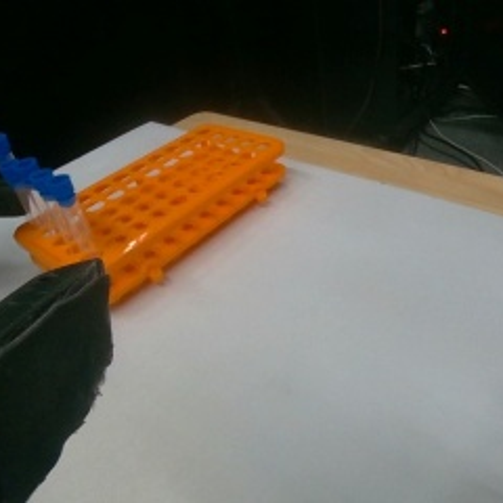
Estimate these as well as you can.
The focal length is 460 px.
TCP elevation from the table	17 cm
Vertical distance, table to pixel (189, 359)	0 cm
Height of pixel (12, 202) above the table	8 cm
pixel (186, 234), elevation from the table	2 cm
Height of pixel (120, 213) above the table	5 cm
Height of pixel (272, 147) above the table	5 cm
